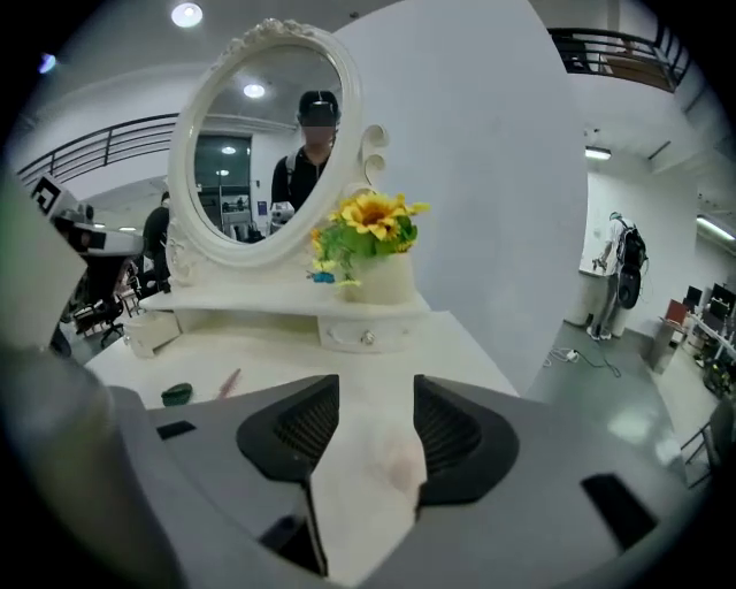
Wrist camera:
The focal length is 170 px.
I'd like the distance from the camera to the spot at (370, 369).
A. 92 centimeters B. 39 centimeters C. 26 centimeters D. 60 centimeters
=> C
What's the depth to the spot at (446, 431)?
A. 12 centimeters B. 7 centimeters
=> B
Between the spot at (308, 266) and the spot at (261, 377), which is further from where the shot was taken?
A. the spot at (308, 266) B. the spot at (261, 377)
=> A
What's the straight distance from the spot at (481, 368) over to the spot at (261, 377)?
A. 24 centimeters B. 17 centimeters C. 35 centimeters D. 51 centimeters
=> C
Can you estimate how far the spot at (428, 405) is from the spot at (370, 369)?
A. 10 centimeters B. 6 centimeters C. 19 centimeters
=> C
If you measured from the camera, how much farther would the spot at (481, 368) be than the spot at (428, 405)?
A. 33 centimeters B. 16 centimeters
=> B
